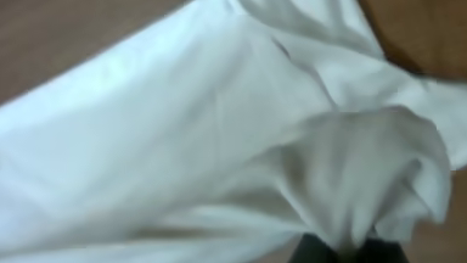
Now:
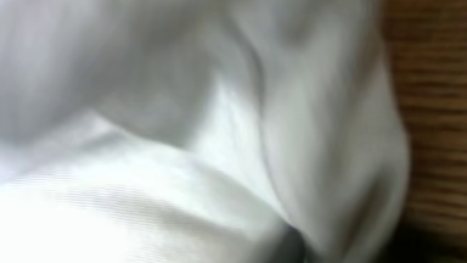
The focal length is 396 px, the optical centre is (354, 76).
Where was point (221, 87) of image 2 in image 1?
[318, 61]
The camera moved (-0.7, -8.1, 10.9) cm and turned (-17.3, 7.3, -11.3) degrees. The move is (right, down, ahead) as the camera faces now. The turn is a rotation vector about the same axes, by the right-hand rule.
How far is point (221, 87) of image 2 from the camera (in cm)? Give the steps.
Same point in image 1: (318, 61)
Lens distortion: small
Without the rotation = (318, 61) rotated by (17.3, -7.3, 11.3) degrees = (279, -78)
Disparity in y = -78 - 87 = -165 px
Pixels from centre = -78 - 76 = -154 px
Depth = (focal length * move down - pixels from centre * move ahead) / disparity = (396 * (-8.1) - (-154) * 10.9) / (-165) = (-3207.6 - (-1678.6)) / (-165) = -1529 / (-165) = 9.3 cm
